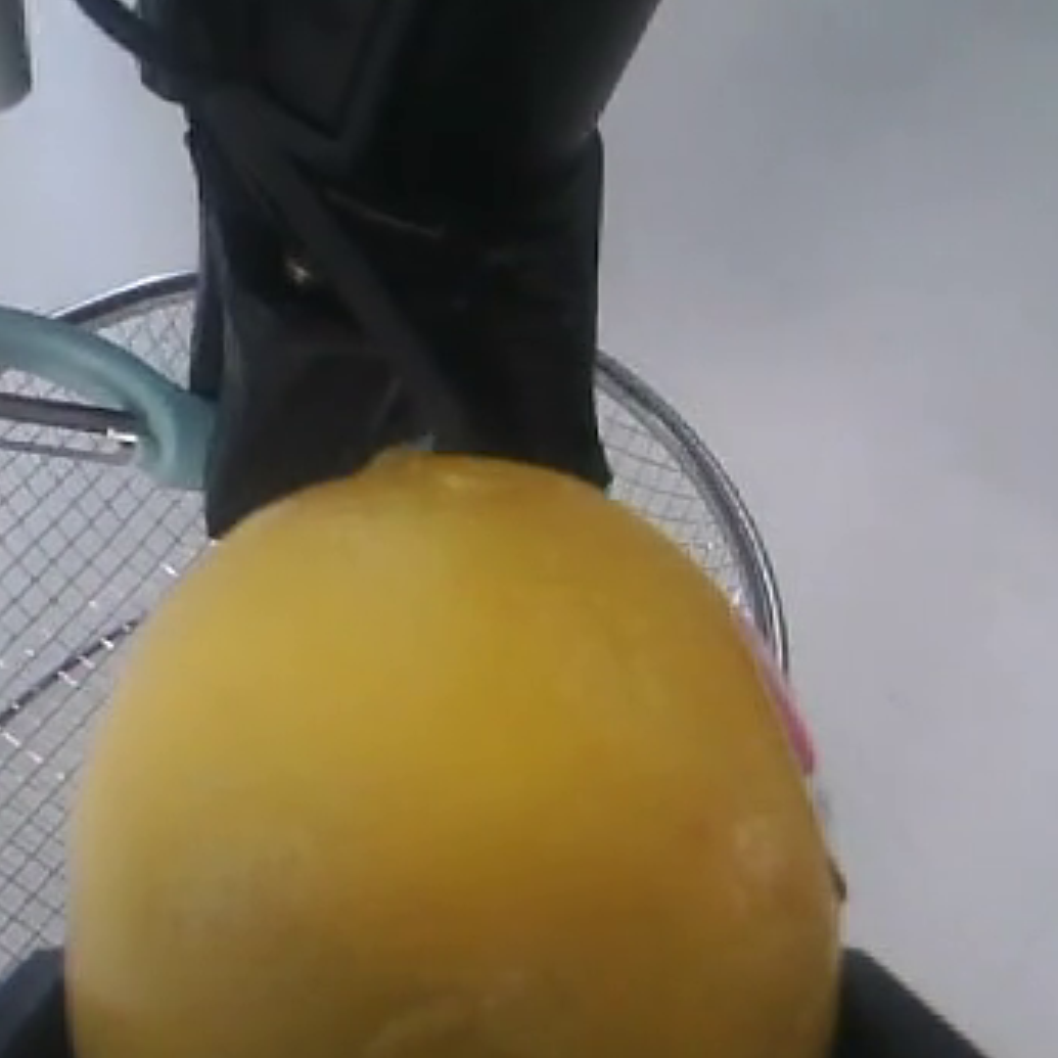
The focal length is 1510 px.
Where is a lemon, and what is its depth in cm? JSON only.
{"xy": [449, 909], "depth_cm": 8.9}
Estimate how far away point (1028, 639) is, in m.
0.393
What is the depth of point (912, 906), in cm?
35.2
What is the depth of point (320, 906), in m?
0.090
